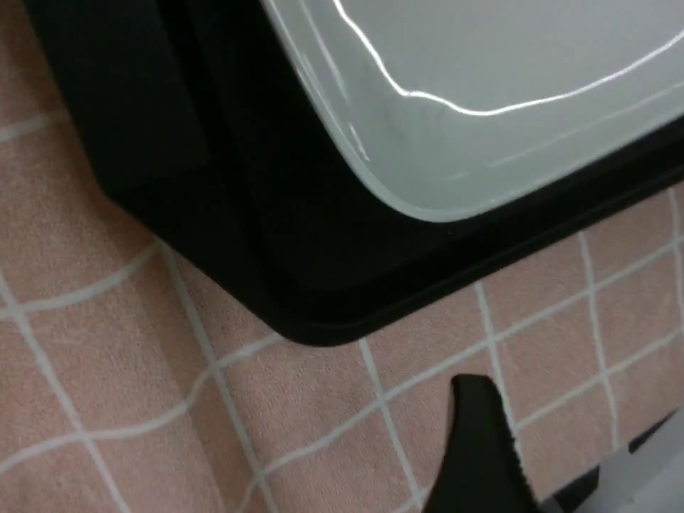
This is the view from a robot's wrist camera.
Q1. Estimate the camera's range to the spot at (1, 38).
A1. 5.6 inches

Q2. How much extra distance from the camera does the spot at (469, 266) have compared with the spot at (174, 383)?
A2. 1.3 inches

Q3. How far from the camera would you say the plate at pixel (508, 71) is?
A3. 8.2 inches

Q4. how about the spot at (281, 132), is it farther than 16 inches from the camera
A4. no

Q5. How far apart, point to point, are the plate at pixel (508, 71) and the spot at (472, 219)?
A5. 1.9 inches

Q6. How much distance lies between the spot at (1, 38) and the spot at (469, 266), point to point?
A6. 5.6 inches

Q7. What's the camera depth reading for the spot at (27, 483)?
A7. 6.6 inches

